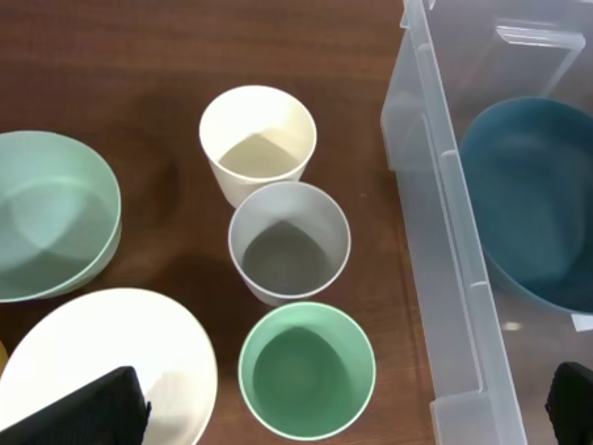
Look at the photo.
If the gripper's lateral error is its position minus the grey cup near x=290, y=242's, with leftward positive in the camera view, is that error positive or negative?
negative
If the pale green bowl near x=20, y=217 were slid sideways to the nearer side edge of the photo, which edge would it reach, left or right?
left
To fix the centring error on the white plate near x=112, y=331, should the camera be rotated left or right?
left
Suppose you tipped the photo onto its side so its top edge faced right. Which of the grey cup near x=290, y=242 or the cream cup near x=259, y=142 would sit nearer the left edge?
the grey cup
